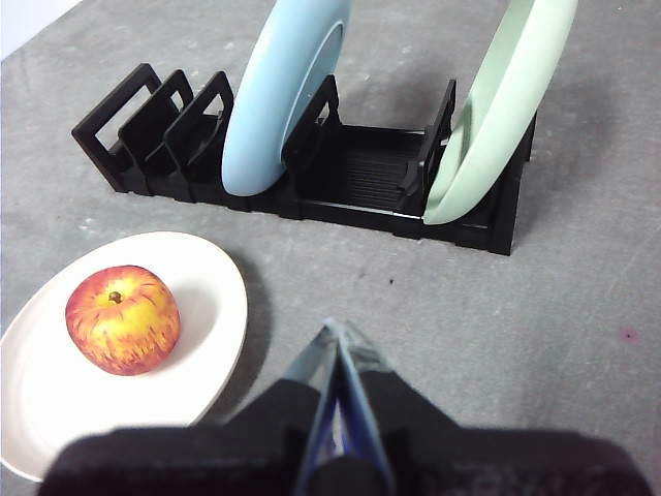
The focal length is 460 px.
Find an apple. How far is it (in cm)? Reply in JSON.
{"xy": [122, 314], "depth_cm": 30.8}
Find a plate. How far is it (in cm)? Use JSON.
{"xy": [60, 398], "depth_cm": 34.4}
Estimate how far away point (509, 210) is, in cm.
32.3
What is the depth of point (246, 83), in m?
0.29
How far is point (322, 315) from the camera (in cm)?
35.4
